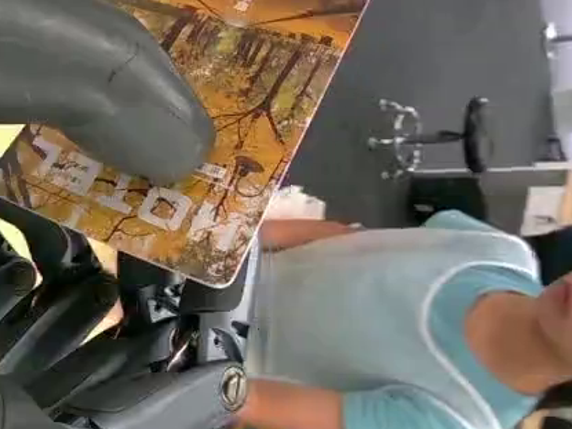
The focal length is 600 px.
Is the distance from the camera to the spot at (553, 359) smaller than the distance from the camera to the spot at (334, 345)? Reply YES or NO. YES.
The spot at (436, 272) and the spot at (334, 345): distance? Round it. Roughly 18 centimetres.
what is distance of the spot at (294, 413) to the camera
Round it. Roughly 79 centimetres.
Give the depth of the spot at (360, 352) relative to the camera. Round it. Roughly 88 centimetres.
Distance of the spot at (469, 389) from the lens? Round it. Roughly 80 centimetres.
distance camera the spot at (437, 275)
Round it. Roughly 87 centimetres.
